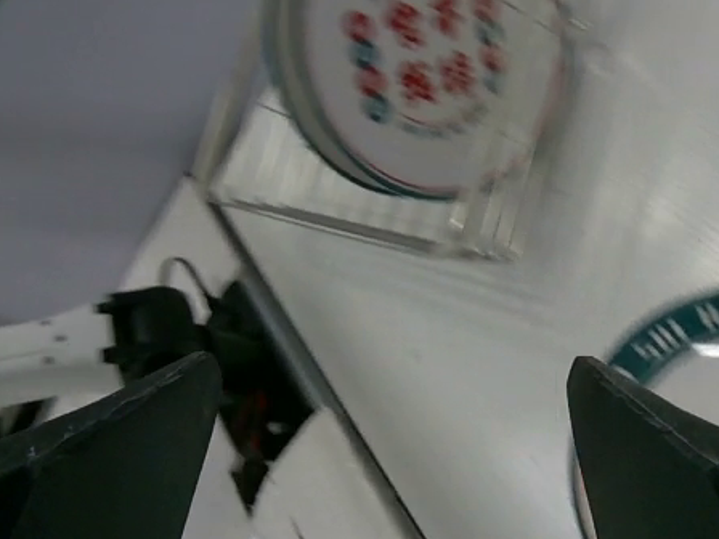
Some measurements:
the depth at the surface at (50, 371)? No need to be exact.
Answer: 20 inches
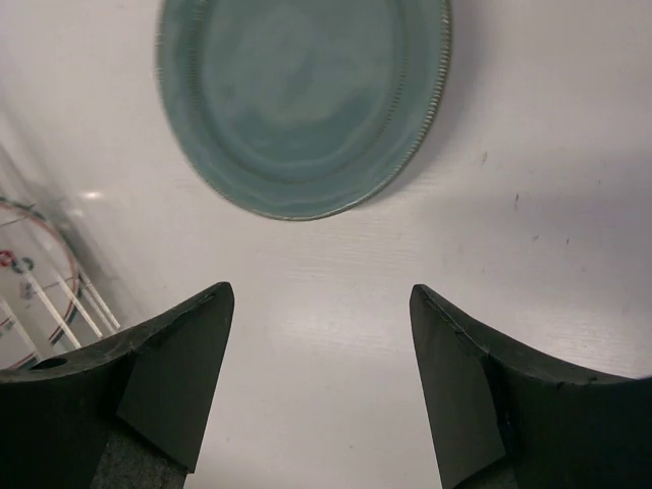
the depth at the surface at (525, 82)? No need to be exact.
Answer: 10 inches
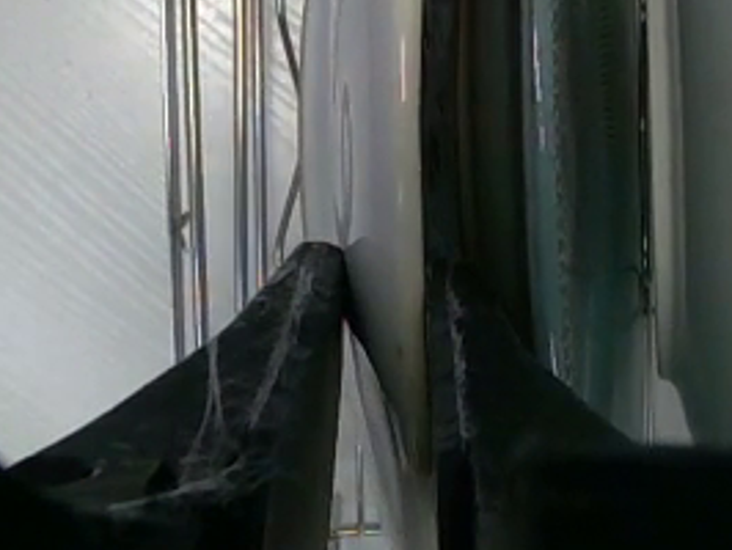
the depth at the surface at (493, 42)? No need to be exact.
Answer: 6 inches
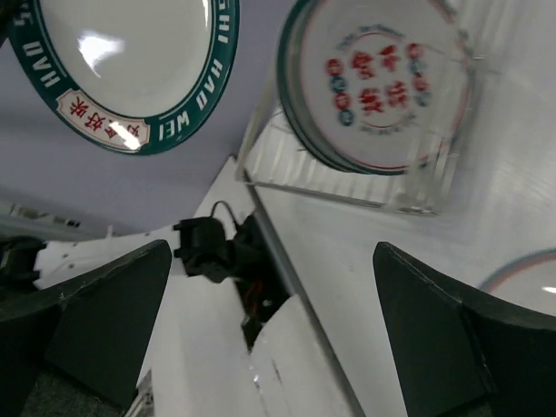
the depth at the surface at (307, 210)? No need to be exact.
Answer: 22 inches
